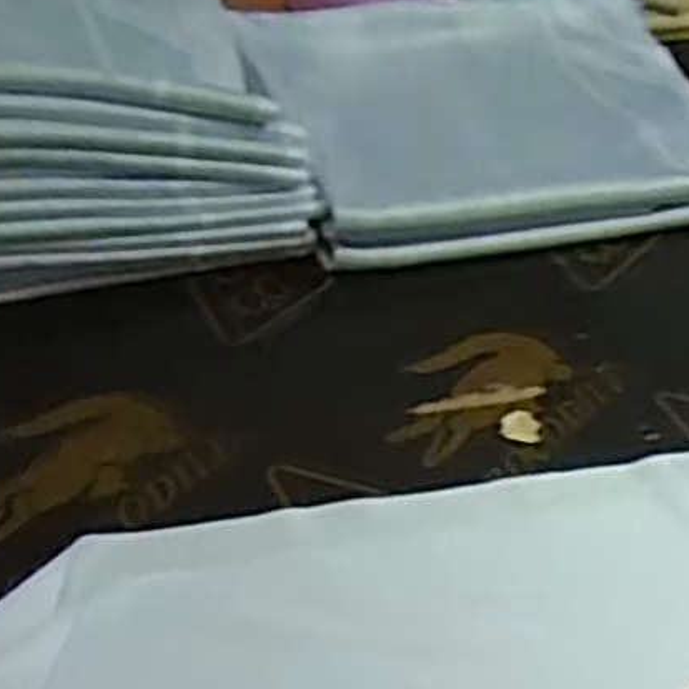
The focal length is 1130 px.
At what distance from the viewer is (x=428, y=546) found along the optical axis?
452mm

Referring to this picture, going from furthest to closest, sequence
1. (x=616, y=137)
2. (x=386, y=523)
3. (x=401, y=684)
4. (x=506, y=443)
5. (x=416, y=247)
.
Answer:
(x=616, y=137), (x=416, y=247), (x=506, y=443), (x=386, y=523), (x=401, y=684)

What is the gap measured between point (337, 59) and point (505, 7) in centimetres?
14.4

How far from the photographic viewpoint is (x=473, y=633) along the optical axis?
1.387 feet

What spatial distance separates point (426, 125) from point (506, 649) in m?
0.345

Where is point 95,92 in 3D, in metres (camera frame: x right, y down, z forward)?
(-0.109, -0.109, 0.505)

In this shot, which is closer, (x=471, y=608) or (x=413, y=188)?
(x=471, y=608)

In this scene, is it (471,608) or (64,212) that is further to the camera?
(64,212)

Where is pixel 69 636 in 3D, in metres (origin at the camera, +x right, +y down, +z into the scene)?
(-0.100, 0.105, 0.393)

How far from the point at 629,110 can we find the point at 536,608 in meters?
0.391

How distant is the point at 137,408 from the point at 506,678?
19.6cm

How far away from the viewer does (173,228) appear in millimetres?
546

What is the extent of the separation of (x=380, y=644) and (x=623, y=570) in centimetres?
11.3

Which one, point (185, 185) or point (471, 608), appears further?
point (185, 185)

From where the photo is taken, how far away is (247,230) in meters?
0.565

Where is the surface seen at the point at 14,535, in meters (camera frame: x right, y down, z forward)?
(-0.130, 0.075, 0.433)

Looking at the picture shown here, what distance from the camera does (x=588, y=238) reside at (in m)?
0.632

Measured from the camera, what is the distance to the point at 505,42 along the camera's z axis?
29.82 inches

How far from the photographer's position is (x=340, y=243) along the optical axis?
1.907ft

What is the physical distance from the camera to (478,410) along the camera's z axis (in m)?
0.527

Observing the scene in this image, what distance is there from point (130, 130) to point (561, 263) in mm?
245

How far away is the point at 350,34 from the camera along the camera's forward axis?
70.9cm

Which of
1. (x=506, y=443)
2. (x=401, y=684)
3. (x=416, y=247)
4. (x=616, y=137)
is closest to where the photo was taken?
(x=401, y=684)
